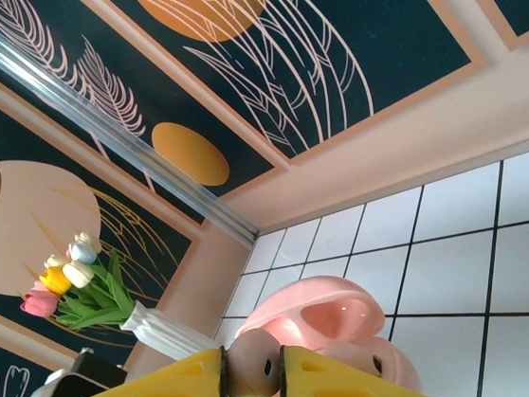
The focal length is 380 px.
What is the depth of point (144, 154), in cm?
80.1
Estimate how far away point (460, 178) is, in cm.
47.0
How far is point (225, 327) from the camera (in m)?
0.73
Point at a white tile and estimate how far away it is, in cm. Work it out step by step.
Position in the image: (448, 270)
Opposite edges: (407, 272), (488, 272)
Span in the image = 488 − 407 = 81 px
Real span ≈ 9.0 cm
Distance from the camera = focal length × real span ÷ span in the image = 380 × 9.0 ÷ 81 = 42.2 cm
